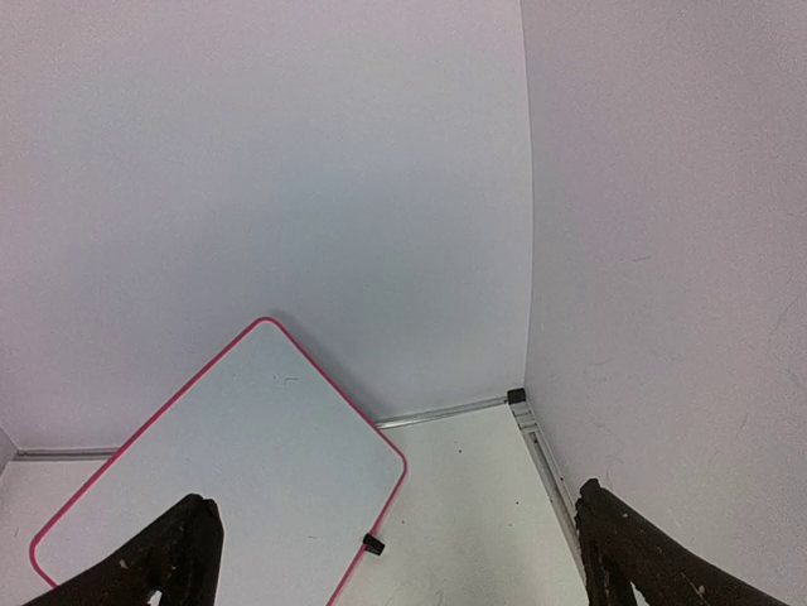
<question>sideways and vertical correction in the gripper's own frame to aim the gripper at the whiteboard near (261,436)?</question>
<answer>Left by 15.0 centimetres, down by 24.6 centimetres.</answer>
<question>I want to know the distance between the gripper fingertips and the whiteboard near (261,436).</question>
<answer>Roughly 40.1 centimetres.</answer>
